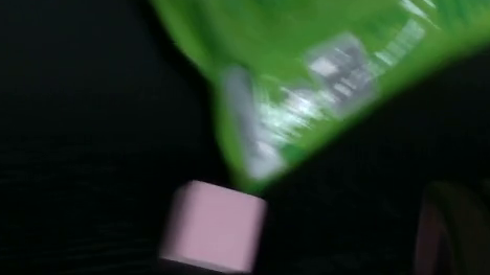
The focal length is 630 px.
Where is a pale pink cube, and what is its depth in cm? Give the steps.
Location: (216, 221)
Edges: (170, 217), (258, 238)
Span in the image = √((258 - 170)² + (238 - 217)²) = 90 px
Real span ≈ 4.7 cm
Depth = focal length · real span / span in the image = 630 · 4.7 / 90 = 32.9 cm
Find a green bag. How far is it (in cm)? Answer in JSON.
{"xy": [304, 33], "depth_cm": 33.7}
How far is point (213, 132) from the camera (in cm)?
35.9
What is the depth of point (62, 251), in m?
0.313
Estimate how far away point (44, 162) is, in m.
0.324
